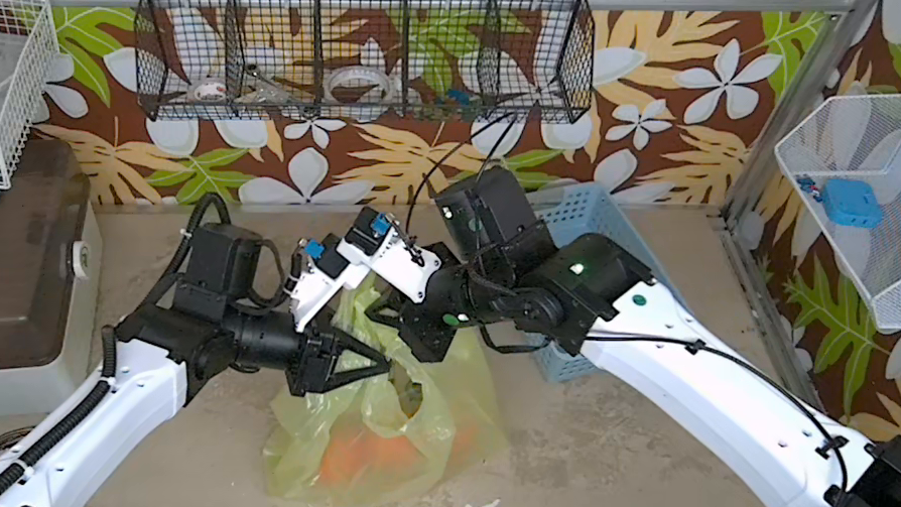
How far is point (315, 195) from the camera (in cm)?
125.7
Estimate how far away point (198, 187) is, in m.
1.243
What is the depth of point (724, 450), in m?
0.491
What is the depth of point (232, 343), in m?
0.658
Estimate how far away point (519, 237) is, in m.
0.582
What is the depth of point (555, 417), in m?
0.987
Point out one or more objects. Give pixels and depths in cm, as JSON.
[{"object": "black wire basket", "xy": [322, 40], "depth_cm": 98.8}]
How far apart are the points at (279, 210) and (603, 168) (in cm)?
54.2
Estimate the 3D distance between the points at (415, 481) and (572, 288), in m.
0.367
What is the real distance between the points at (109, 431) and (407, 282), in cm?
28.4
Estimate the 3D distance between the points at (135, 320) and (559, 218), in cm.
77.0
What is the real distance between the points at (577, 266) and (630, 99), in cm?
66.4
